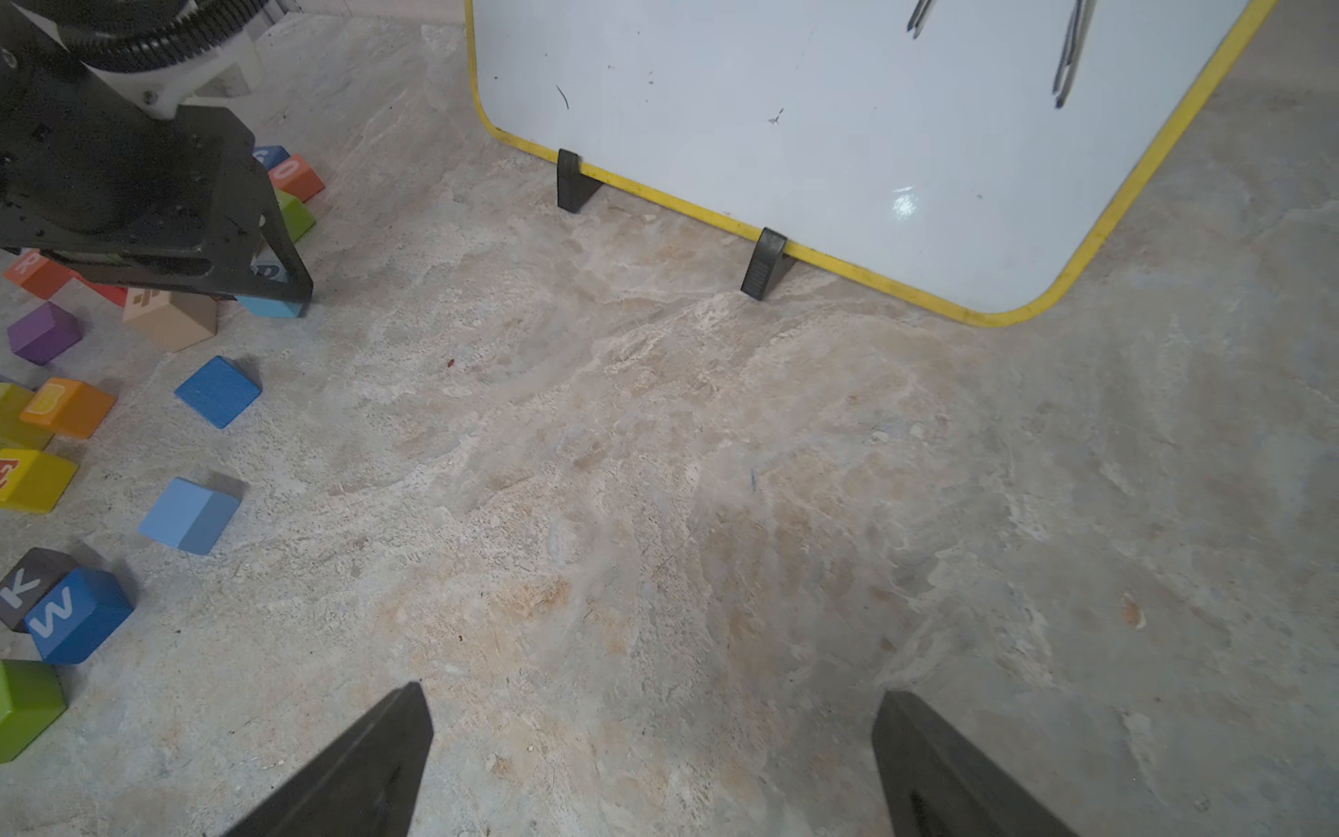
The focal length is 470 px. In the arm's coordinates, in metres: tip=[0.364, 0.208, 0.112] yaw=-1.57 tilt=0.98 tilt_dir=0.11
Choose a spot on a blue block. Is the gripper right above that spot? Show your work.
Blue block: pixel (216, 390)
Where the gripper would land: (690, 721)
Offset right in the image ≈ -0.270 m
Offset up in the image ≈ 0.157 m
Image right, in the arm's axes = (cos(yaw), sin(yaw)) = (cos(-1.57), sin(-1.57)) = (0.001, -1.000)
Image up, in the arm's axes = (-sin(yaw), cos(yaw)) = (1.000, 0.001)
Move = offset right * image right + offset up * image up = -0.270 * (0.001, -1.000) + 0.157 * (1.000, 0.001) = (0.157, 0.270) m
Target = tip + move = (0.364, 0.208) + (0.157, 0.270) = (0.521, 0.478) m
Length of the move = sqrt(0.157^2 + 0.270^2) = 0.312 m
Lined up (within 0.02 m)? 0.312 >= 0.02, so no
